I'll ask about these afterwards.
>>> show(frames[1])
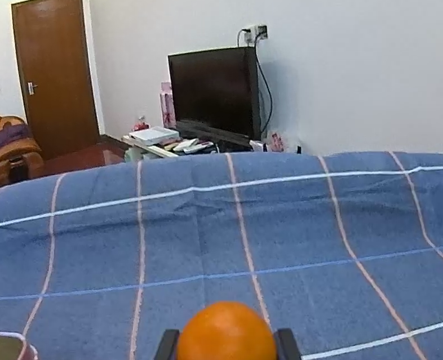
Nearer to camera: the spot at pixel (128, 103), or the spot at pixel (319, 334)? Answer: The spot at pixel (319, 334).
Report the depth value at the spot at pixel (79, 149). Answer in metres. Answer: About 4.14 meters.
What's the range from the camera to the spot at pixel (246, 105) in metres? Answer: About 1.58 meters.
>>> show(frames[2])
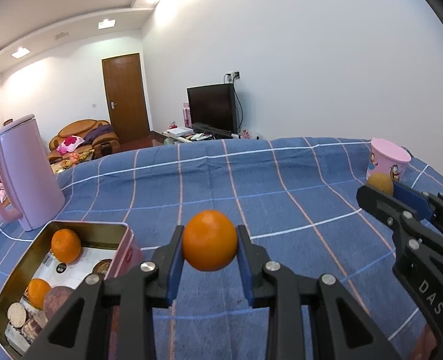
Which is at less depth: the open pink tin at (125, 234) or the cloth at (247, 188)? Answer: The open pink tin.
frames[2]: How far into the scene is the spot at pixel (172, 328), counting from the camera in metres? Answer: About 0.12 meters.
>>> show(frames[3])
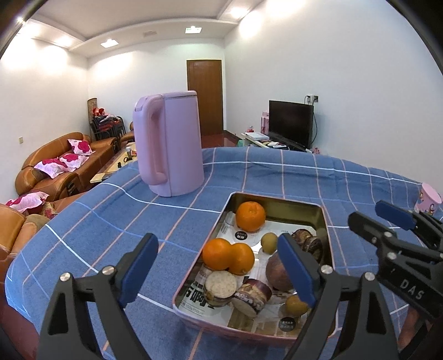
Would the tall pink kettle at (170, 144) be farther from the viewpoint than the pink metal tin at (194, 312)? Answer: Yes.
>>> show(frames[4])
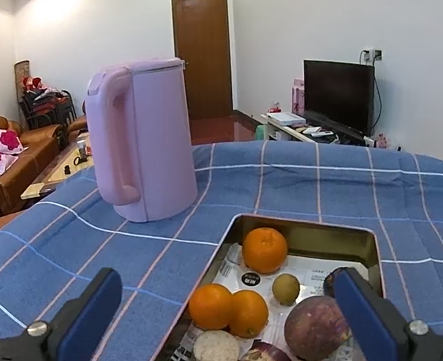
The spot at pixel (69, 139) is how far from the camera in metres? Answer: About 2.92 meters.
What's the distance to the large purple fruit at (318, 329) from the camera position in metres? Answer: About 0.16 meters.
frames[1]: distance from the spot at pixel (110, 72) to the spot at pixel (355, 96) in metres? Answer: About 3.00 meters.
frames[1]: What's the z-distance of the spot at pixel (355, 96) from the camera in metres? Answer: About 1.23 meters.
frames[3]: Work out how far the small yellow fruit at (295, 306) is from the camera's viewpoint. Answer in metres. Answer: About 0.12 meters.
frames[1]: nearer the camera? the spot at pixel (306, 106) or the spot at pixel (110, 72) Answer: The spot at pixel (306, 106).
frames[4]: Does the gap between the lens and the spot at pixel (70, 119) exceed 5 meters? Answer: No.
